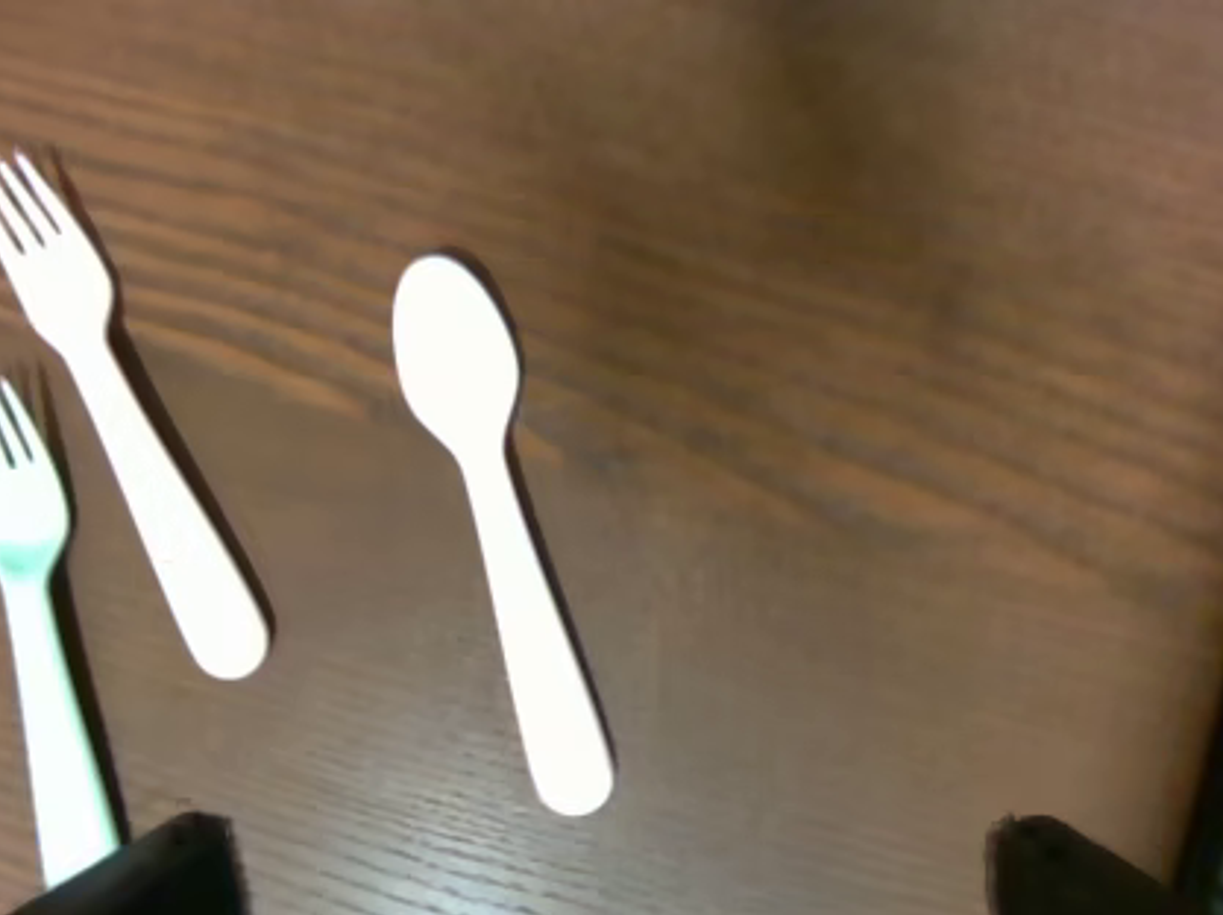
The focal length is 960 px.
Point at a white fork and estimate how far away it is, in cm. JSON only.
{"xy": [60, 283], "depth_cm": 27.5}
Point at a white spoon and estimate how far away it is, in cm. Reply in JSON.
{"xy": [458, 356], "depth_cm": 27.0}
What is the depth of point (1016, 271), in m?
0.277
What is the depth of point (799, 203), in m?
0.278
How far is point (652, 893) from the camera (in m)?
0.273
